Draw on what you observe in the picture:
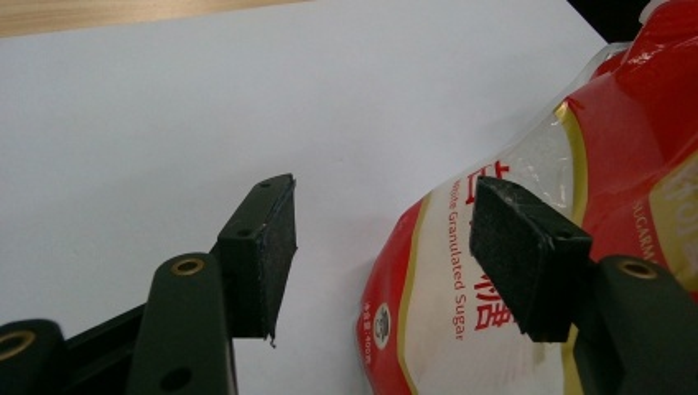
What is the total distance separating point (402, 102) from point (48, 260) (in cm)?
27.1

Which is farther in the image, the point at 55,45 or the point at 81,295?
the point at 55,45

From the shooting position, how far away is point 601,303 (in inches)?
2.43

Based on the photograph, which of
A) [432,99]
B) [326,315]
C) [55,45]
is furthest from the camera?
[432,99]

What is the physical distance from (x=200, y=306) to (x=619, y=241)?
97 millimetres

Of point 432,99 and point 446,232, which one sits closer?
point 446,232

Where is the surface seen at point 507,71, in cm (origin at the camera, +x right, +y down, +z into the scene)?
(18.2, -14.2, 40.3)

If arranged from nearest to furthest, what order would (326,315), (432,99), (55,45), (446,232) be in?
(446,232) → (326,315) → (55,45) → (432,99)

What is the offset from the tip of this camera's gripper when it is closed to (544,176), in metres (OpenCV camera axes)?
(0.061, -0.014, 0.016)

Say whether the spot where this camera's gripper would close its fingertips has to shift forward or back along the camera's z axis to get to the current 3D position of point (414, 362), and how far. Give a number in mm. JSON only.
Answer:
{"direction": "forward", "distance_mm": 33}

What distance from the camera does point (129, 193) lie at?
206 mm

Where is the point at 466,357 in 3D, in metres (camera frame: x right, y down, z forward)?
(0.043, 0.058, 0.127)

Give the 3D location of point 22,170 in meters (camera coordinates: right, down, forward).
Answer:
(-0.178, -0.014, 0.194)

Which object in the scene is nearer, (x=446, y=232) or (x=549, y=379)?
(x=549, y=379)

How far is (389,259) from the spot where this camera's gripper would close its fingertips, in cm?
8.0

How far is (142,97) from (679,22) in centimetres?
27.0

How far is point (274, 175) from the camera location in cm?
24.3

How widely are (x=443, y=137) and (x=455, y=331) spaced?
0.21 m

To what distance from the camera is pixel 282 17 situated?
31.8 centimetres

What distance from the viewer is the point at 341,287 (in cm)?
22.3

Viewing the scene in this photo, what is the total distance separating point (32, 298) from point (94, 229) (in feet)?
0.13

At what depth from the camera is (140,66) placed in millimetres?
247

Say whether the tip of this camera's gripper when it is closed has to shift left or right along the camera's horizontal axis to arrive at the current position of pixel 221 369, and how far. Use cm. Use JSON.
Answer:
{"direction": "left", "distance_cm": 2.8}

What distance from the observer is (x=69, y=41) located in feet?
0.78

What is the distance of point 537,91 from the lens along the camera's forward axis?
405 mm

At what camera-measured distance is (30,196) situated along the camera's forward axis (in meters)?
0.19

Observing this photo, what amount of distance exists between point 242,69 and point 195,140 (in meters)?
0.08
